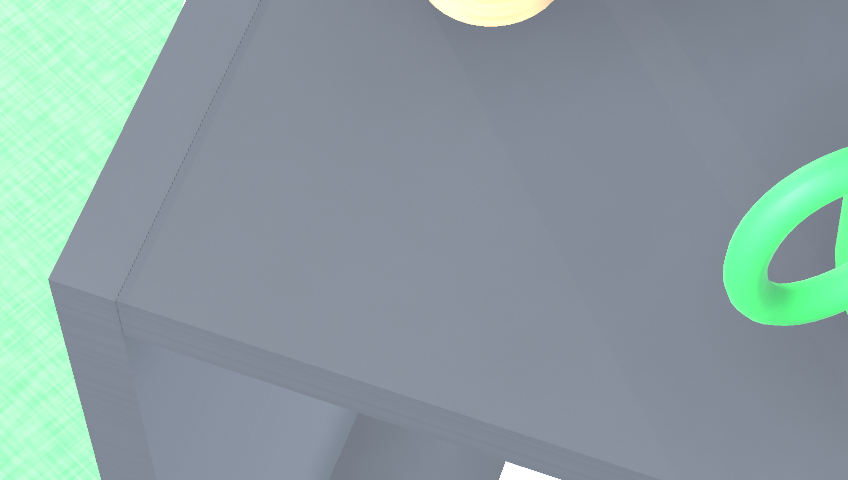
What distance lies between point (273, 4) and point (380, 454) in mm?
293

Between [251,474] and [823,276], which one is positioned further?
[251,474]

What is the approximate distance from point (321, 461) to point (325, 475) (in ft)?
0.045

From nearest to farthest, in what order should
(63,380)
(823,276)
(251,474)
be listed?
(823,276) < (251,474) < (63,380)

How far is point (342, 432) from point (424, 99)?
28.8cm

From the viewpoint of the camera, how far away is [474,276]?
2.657 ft

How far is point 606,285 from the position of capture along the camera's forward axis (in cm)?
80.7

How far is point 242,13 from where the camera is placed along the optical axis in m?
0.849

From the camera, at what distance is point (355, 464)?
110.9 centimetres

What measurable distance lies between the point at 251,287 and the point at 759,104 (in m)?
0.135

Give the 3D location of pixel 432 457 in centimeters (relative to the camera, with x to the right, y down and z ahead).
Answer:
(0.3, 7.2, 111.0)

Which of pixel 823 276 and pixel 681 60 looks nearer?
pixel 823 276

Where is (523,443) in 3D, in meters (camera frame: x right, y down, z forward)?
(0.024, 0.048, 0.793)

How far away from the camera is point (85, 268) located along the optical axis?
2.669ft

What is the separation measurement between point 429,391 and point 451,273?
0.032 m

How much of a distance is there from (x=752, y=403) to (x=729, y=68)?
9.4 centimetres

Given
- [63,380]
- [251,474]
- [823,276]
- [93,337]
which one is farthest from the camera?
[63,380]

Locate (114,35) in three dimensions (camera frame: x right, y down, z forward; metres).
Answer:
(-0.113, -0.075, 1.217)

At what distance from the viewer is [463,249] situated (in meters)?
0.814

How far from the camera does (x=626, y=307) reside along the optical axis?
31.67 inches

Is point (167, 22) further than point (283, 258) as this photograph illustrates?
Yes

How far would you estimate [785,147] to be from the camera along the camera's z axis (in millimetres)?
825

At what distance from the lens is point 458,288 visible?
808mm
